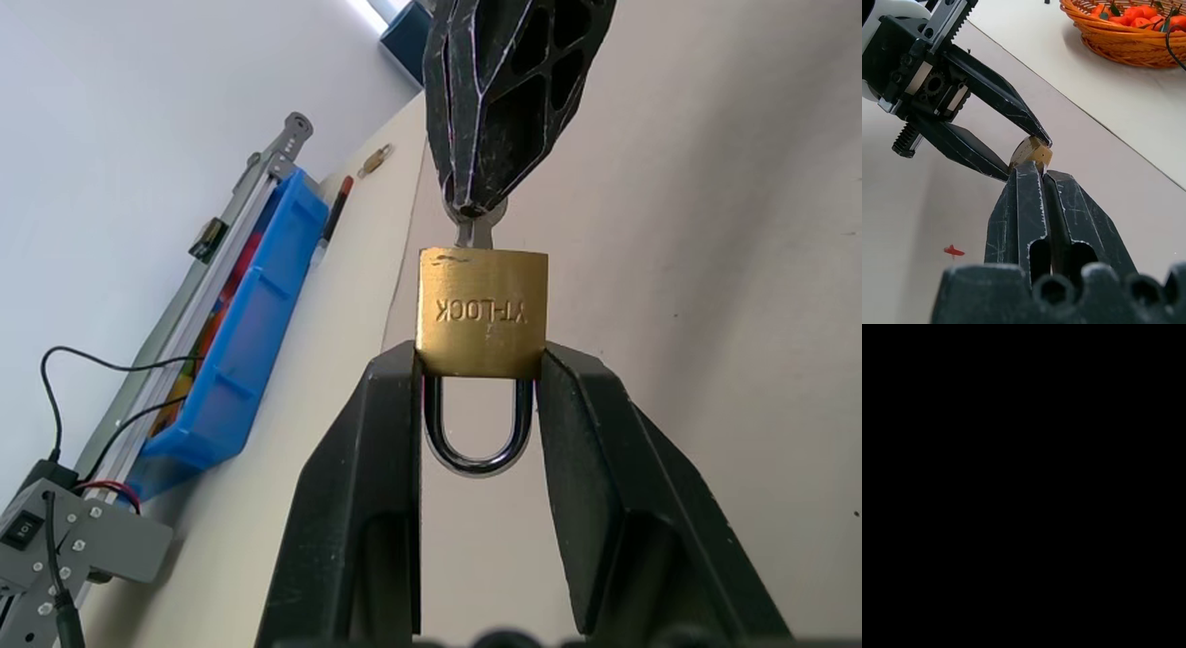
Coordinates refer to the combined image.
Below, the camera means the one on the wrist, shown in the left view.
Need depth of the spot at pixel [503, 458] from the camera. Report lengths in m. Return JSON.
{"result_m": 0.105}
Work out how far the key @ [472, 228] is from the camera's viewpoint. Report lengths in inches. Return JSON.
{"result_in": 4.0}
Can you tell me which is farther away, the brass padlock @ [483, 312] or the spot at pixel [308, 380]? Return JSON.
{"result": "spot at pixel [308, 380]"}
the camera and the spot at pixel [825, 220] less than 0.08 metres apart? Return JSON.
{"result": false}
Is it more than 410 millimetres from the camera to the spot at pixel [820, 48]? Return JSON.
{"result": false}
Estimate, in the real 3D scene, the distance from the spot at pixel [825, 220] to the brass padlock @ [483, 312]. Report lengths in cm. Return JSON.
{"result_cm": 15.2}
